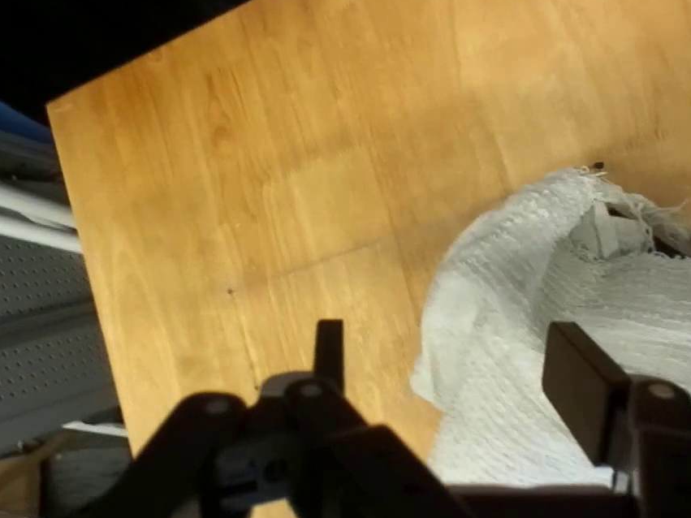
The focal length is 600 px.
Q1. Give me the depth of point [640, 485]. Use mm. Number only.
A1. 88

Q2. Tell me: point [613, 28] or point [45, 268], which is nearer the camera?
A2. point [613, 28]

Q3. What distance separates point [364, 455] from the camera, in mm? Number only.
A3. 94

